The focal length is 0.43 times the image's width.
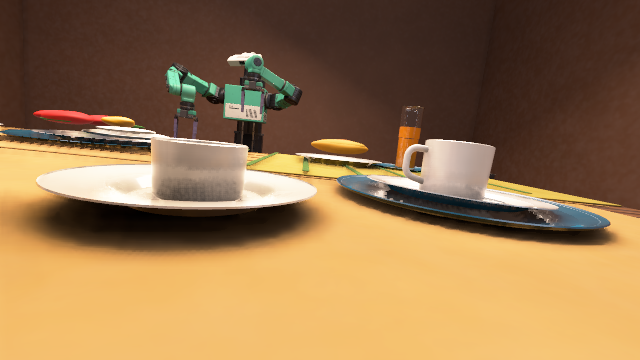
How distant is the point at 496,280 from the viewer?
0.180 metres

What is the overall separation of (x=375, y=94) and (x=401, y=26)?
0.798 metres

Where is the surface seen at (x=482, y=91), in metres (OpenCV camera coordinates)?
(1.898, -1.034, 3.327)

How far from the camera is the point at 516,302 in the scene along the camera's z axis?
15.4 centimetres

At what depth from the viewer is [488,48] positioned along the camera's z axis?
129.63 inches

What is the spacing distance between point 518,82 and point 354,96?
5.308ft

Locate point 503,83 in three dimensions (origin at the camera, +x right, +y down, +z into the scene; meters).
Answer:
(1.918, -1.009, 2.977)

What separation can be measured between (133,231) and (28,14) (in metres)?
4.459

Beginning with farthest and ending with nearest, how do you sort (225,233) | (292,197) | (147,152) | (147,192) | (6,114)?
(6,114) > (147,152) > (147,192) > (292,197) > (225,233)

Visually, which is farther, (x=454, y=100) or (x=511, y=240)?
(x=454, y=100)

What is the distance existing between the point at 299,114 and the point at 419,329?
3.291 meters

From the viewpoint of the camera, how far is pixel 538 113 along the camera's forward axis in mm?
2487

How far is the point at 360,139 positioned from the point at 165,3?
259.0 centimetres

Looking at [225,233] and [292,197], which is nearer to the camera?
[225,233]

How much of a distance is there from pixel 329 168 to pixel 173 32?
127.39 inches

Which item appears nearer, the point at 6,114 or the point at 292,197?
the point at 292,197

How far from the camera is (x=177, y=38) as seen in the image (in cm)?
312.1

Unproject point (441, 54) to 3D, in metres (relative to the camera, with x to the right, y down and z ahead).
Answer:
(1.402, -1.448, 3.286)

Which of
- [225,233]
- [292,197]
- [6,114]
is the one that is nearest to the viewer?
[225,233]

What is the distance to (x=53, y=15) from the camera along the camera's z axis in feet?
9.938

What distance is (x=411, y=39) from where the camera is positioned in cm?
324.7

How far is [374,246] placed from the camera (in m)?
0.219

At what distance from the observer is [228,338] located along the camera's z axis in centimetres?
10.4
